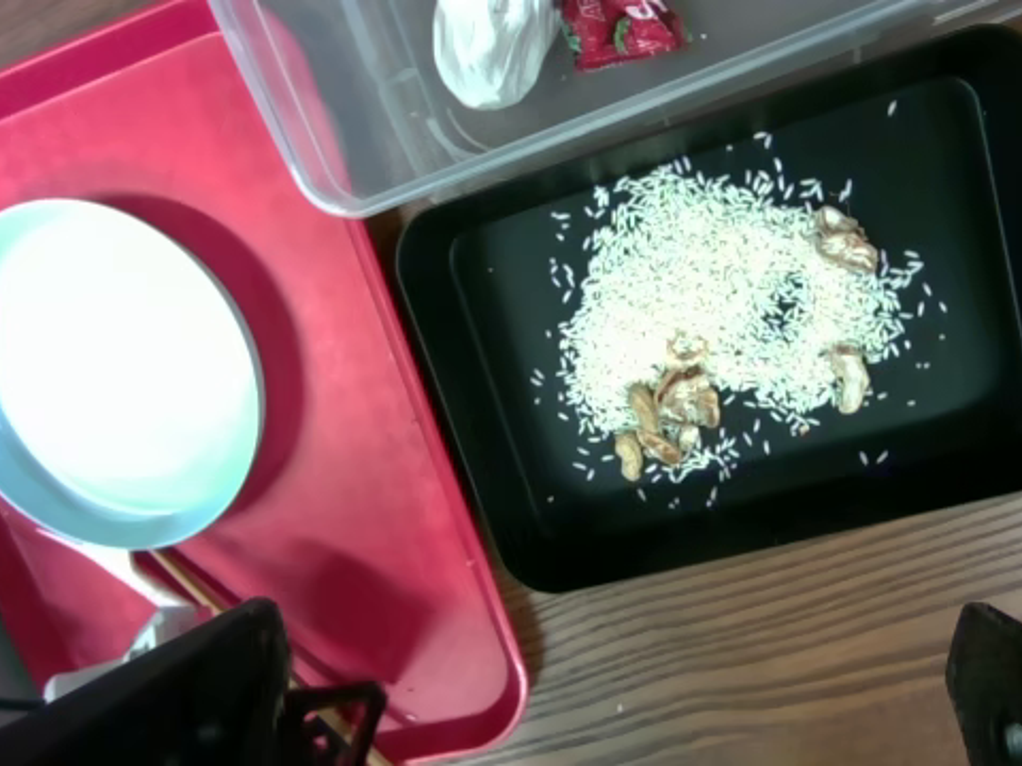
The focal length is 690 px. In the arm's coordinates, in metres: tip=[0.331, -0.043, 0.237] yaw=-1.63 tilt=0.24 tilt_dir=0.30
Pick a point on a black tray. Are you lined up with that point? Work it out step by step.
Black tray: at (952, 162)
Spot straight below the gripper: (663, 352)
Offset right in the image ≈ 0.124 m
Offset up in the image ≈ 0.087 m
Image right, in the arm's axes = (cos(yaw), sin(yaw)) = (cos(-1.63), sin(-1.63)) = (-0.059, -0.998)
Image up, in the arm's axes = (-sin(yaw), cos(yaw)) = (0.998, -0.059)
Move = offset right · image right + offset up · image up = 0.124 · (-0.059, -0.998) + 0.087 · (0.998, -0.059) = (0.080, -0.129) m
Target = tip + move = (0.331, -0.043) + (0.080, -0.129) = (0.411, -0.172) m
Length of the move = √(0.080² + (-0.129)²) = 0.152 m
Lined up (within 0.02 m)? 0.152 ≥ 0.02, so no
